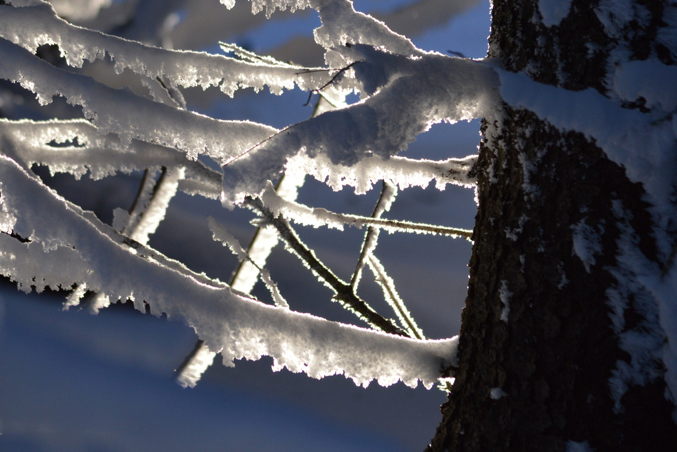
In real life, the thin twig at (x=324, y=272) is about 0.199 meters long.
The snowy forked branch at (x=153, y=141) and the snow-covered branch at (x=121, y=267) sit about 0.109 meters from each other.
